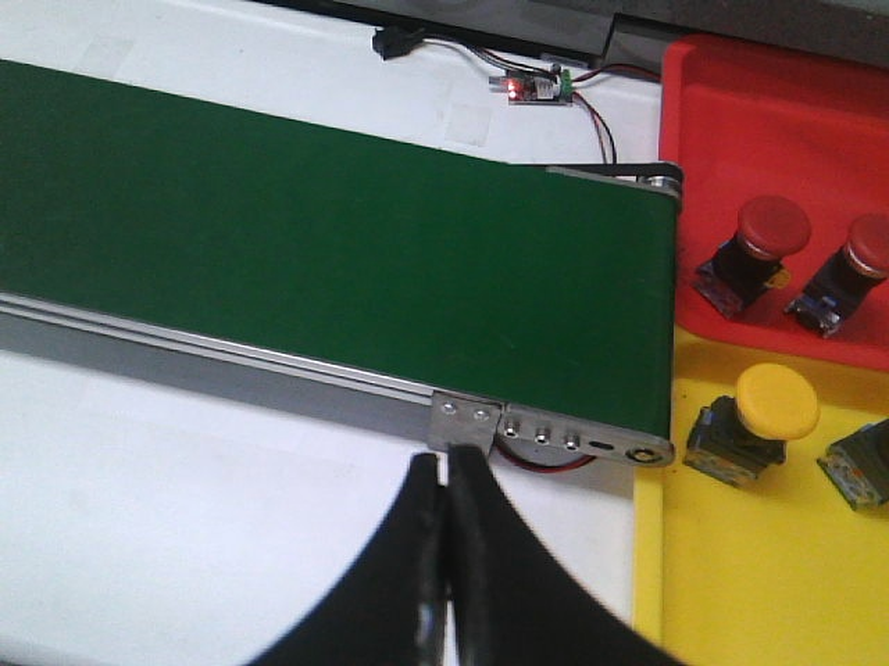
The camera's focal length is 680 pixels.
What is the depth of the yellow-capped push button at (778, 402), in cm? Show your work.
Real size: about 3.7 cm
Edges: (736, 402), (817, 402)
Size in pixels = 817 - 736 = 81 px
Depth = focal length * real size / size in pixels = 680 * 3.7 / 81 = 31.1 cm
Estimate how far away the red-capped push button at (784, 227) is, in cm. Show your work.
Real size: about 3.7 cm
Edges: (738, 227), (810, 227)
Size in pixels = 810 - 738 = 72 px
Depth = focal length * real size / size in pixels = 680 * 3.7 / 72 = 34.9 cm
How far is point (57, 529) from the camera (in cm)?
34.1
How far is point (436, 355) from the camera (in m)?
0.326
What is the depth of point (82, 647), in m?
0.314
